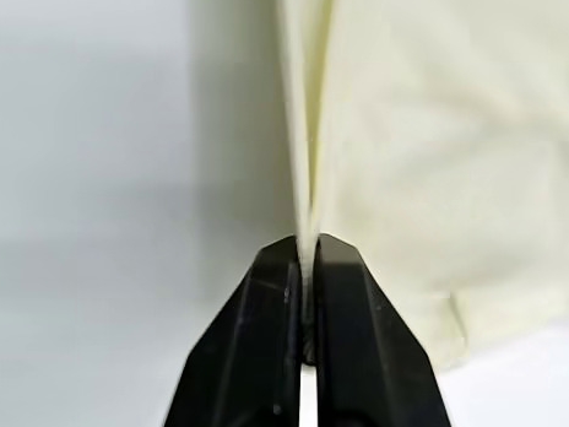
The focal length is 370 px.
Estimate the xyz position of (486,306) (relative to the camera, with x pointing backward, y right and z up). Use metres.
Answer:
(-0.138, 0.078, -0.036)

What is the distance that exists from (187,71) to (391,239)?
0.256 feet

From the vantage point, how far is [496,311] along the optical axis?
13.9 cm

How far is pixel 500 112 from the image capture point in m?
0.132

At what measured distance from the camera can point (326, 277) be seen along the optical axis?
71 millimetres

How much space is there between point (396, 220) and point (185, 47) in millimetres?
79

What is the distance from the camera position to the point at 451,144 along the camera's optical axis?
0.409 feet

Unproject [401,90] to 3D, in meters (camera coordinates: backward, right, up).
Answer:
(-0.120, 0.038, 0.040)

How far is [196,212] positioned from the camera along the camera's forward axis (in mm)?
104

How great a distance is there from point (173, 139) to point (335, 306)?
6.5 cm

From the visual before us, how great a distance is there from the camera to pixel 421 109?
122 mm

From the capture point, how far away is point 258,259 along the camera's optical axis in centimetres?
7.8

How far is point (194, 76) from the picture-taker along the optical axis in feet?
0.341

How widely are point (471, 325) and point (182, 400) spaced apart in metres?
0.120

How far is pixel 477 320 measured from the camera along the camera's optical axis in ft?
0.454

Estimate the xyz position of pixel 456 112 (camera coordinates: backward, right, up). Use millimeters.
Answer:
(-127, 60, 35)
